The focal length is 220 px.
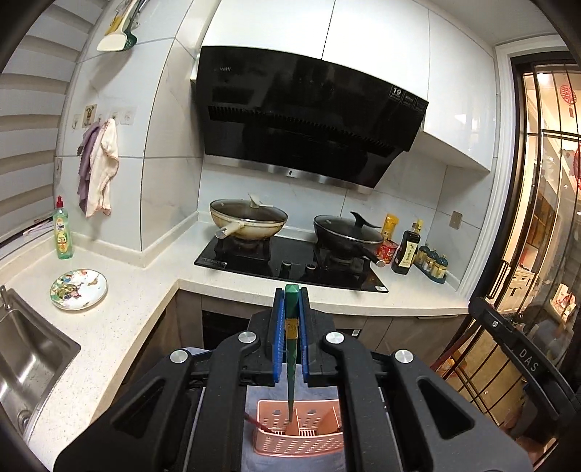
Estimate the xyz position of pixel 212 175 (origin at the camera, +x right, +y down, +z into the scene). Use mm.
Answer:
(-416, -318, 1107)

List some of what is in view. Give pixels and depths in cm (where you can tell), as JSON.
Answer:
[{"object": "pink basket", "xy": [300, 439]}, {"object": "green chopstick", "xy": [290, 381]}, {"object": "countertop", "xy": [109, 326], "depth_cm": 35.7}, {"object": "sink", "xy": [29, 363]}, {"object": "patterned plate", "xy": [78, 289]}]

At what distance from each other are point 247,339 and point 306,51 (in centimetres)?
86.6

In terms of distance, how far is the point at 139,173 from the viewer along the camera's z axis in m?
0.532

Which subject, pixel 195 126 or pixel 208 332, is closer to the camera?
pixel 208 332

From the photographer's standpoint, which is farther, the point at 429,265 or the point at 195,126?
the point at 429,265

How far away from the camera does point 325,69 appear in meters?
0.615

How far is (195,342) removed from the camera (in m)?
0.753

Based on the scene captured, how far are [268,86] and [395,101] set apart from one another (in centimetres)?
47.7

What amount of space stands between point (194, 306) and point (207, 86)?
0.799 m

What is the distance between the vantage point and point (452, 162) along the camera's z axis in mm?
992

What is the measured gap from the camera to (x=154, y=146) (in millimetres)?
560

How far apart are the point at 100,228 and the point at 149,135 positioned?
0.378 metres

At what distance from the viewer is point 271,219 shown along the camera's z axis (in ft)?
2.745

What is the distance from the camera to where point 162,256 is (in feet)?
2.370

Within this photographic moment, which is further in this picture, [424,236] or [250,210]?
[424,236]

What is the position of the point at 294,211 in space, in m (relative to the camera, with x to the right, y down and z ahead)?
(0.018, -0.130, 1.200)

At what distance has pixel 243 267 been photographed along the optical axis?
798 mm
